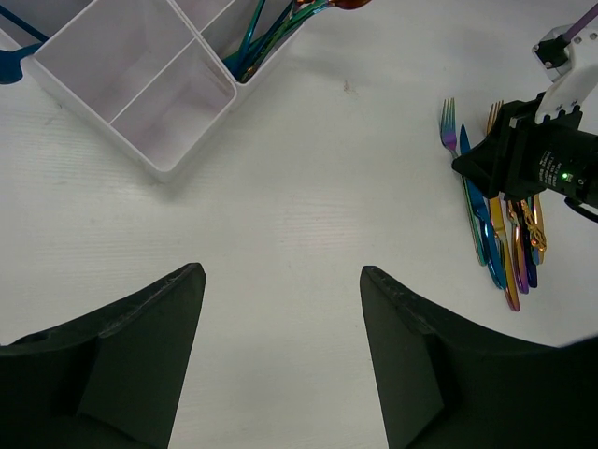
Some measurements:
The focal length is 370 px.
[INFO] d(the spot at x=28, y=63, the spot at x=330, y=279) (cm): 31
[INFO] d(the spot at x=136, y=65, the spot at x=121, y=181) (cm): 11
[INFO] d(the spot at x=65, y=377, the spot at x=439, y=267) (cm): 43
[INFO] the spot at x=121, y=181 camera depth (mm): 331
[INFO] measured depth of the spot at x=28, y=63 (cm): 22
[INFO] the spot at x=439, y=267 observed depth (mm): 437
